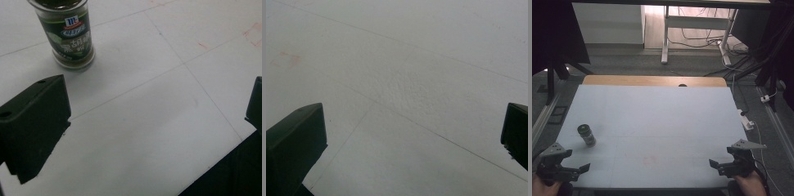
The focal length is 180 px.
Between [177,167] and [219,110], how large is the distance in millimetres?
80

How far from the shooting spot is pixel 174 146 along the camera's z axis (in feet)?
0.551

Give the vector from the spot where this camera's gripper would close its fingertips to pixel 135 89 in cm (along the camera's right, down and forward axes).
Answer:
(-1.0, -0.5, 8.2)

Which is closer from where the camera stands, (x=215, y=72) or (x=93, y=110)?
(x=93, y=110)

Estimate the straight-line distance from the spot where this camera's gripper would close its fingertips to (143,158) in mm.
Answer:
81

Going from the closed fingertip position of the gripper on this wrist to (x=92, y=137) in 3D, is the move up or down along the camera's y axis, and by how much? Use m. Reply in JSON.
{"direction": "down", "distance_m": 0.040}

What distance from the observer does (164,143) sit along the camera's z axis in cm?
16.8

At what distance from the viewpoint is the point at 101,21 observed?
22.0 cm

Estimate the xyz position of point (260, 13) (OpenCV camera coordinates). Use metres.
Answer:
(0.205, -0.134, 0.261)

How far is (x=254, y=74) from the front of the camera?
0.698ft

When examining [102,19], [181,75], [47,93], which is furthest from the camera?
[102,19]

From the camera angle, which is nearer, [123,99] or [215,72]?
[123,99]

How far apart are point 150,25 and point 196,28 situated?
0.062 meters

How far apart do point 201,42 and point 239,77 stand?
0.065 metres

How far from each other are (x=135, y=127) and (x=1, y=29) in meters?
0.176

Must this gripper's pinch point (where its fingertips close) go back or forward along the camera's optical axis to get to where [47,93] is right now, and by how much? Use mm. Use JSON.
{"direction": "back", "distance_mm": 34}

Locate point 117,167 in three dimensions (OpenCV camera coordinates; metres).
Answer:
(-0.011, 0.060, 0.156)

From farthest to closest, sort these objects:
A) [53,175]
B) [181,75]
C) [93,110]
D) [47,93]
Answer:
1. [181,75]
2. [93,110]
3. [53,175]
4. [47,93]

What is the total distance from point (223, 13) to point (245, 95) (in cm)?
13.4

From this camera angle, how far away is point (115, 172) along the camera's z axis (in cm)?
15.4

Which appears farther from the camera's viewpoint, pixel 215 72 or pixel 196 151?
pixel 215 72

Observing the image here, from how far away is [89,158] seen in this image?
157 millimetres

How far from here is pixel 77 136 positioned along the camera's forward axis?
164 mm

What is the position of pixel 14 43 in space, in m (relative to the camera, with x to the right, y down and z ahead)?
(-0.121, -0.057, 0.196)

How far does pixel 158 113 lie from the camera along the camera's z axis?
180 mm

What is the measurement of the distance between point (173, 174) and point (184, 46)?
14.9cm

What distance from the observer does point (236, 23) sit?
0.806ft
